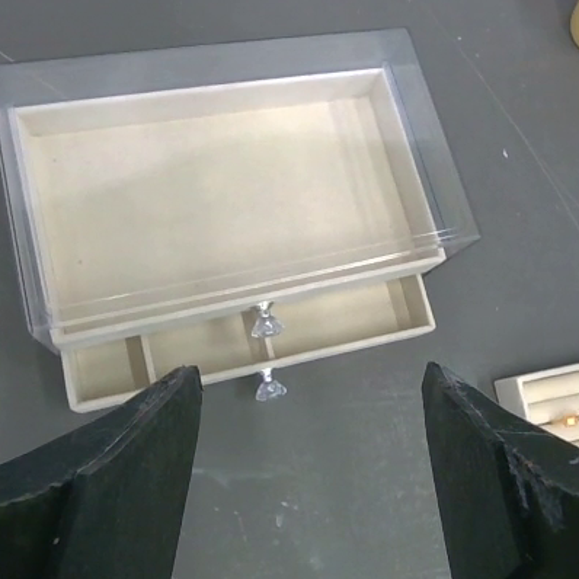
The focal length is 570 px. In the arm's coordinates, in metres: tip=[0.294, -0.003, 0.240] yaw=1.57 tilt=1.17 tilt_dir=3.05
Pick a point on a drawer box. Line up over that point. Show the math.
Drawer box: pixel (354, 319)
Spot straight below the gripper: (240, 434)
Error right in the image ~ 0.074 m
Error up in the image ~ 0.077 m
Image right, in the arm's axes = (cos(yaw), sin(yaw)) = (cos(1.57), sin(1.57)) = (0.001, 1.000)
Image up, in the arm's axes = (-sin(yaw), cos(yaw)) = (-1.000, 0.001)
Move = error right * image right + error up * image up = 0.074 * (0.001, 1.000) + 0.077 * (-1.000, 0.001) = (-0.077, 0.074) m
Target = tip + move = (0.294, -0.003) + (-0.077, 0.074) = (0.217, 0.071) m
Length of the move = sqrt((-0.077)**2 + 0.074**2) = 0.107 m
Lined up before the move (within 0.02 m)? 0.107 >= 0.02, so no
